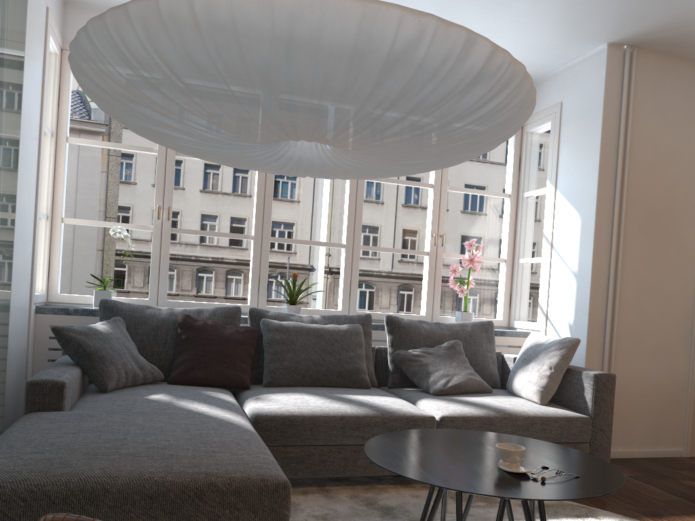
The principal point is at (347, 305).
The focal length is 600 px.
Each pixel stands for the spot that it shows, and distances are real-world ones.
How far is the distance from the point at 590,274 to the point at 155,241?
9.69 feet

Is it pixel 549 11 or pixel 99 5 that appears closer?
pixel 549 11

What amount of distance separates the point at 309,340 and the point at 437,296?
148 cm

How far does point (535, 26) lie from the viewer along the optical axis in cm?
384

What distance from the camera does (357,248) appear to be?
453 cm

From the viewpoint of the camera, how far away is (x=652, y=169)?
415cm

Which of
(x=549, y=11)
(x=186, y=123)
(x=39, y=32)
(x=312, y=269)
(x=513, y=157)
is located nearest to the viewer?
(x=186, y=123)

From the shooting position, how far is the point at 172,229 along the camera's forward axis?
13.6 ft

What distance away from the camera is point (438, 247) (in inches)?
186

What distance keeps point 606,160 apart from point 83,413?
3.52 metres

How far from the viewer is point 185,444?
6.79ft

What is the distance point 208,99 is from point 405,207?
5363 cm

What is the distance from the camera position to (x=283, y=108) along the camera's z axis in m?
1.57

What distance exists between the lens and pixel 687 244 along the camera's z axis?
4253 millimetres

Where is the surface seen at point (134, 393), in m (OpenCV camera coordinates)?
(-1.06, 0.43, 2.97)

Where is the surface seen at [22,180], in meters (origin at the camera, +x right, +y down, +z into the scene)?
(-1.68, -0.64, 3.10)

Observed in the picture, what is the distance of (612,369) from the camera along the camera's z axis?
4.06 m

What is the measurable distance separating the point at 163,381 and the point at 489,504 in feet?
6.20

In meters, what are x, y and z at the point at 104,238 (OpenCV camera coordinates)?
(-23.00, -6.37, 56.89)

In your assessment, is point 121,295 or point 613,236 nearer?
point 613,236

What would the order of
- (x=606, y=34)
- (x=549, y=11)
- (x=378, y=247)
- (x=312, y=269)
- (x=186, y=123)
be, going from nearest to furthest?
(x=186, y=123) < (x=549, y=11) < (x=606, y=34) < (x=378, y=247) < (x=312, y=269)

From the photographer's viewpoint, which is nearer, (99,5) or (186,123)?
(186,123)

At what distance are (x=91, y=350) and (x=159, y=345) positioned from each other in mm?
484
